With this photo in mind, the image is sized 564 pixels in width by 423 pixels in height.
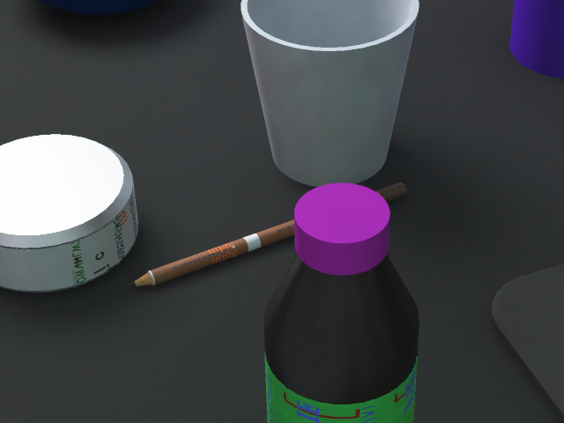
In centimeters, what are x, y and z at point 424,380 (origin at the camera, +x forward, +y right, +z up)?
(54.7, 6.1, -7.2)

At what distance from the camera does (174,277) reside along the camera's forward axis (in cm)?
59.8

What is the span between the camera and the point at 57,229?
57.6 centimetres

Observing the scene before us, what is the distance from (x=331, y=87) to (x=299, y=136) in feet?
0.13

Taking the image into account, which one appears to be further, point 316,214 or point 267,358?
point 267,358

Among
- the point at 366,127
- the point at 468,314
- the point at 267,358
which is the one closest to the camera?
the point at 267,358

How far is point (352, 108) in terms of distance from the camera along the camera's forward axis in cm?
61.3

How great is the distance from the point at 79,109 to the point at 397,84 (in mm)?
189

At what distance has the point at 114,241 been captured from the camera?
0.59 metres

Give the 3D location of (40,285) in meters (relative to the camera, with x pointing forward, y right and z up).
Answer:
(0.587, -0.111, -0.034)

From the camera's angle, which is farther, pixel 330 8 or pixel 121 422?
pixel 330 8

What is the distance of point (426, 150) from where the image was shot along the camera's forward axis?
0.67 metres

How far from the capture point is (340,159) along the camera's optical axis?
63.7cm

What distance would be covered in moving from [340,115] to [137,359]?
154mm

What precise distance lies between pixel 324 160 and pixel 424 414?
15.7cm

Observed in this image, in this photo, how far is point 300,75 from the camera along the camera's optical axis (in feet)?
1.97

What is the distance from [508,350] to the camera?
0.56 meters

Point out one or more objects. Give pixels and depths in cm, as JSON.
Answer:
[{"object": "pen", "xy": [239, 247], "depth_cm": 60.8}, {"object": "bottle", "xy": [341, 317], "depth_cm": 40.6}]
